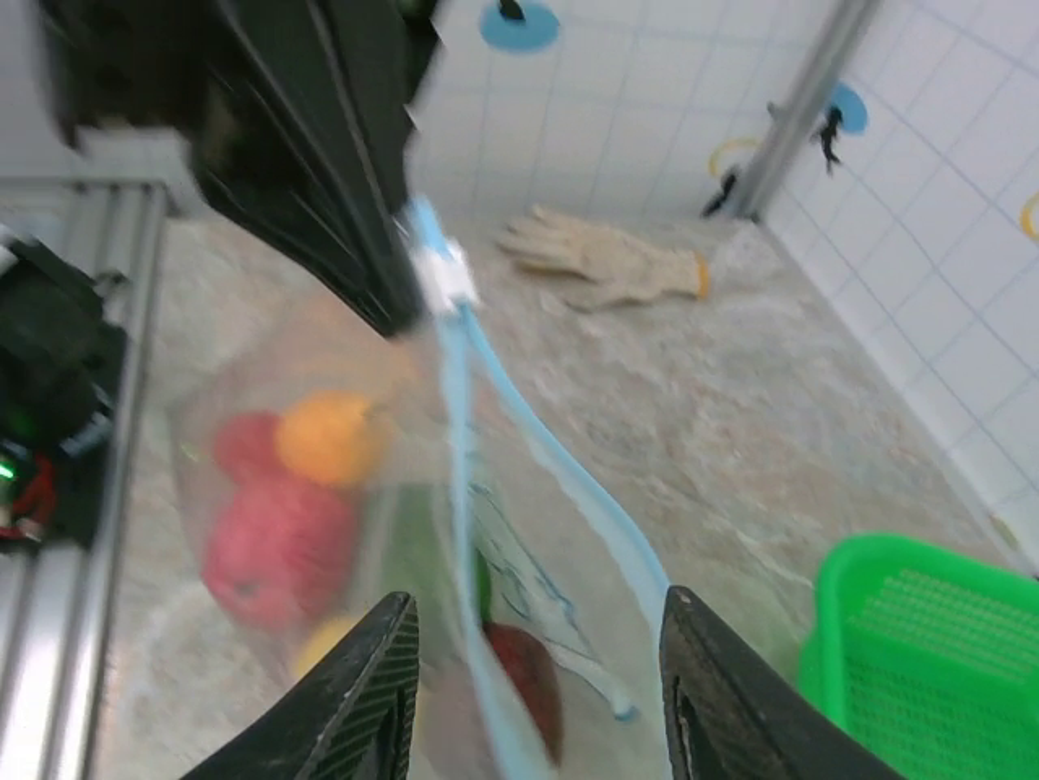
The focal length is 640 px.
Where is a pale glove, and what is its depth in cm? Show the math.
Position in the image: (629, 268)
Edge pixels: (499, 238), (698, 298)
Span in the image = √((698 − 499)² + (298 − 238)²) = 208 px
True span ≈ 23.4 cm
Distance from the camera = focal length × true span ÷ span in the image = 640 × 23.4 ÷ 208 = 72.0 cm
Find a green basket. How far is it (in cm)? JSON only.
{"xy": [921, 650], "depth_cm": 46.6}
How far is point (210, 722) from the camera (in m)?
0.368
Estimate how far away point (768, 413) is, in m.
0.622
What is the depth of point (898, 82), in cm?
67.7
